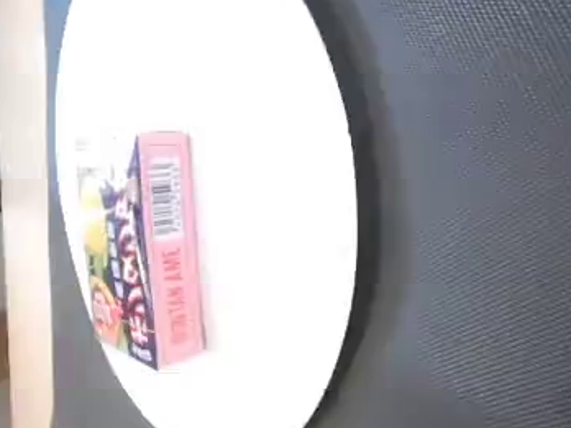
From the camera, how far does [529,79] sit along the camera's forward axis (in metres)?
0.117

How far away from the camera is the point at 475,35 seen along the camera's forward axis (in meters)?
0.122

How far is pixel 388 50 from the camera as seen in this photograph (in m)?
0.133

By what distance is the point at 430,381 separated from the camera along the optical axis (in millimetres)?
137

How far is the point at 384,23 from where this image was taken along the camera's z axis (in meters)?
0.133

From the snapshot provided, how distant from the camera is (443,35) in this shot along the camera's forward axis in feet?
0.412
